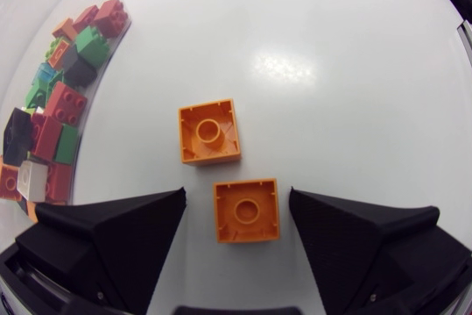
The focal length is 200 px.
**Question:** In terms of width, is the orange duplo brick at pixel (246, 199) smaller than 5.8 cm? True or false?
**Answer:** true

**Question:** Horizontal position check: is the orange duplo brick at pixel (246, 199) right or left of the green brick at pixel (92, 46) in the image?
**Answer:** right

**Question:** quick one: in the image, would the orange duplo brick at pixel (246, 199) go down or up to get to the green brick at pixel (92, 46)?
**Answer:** up

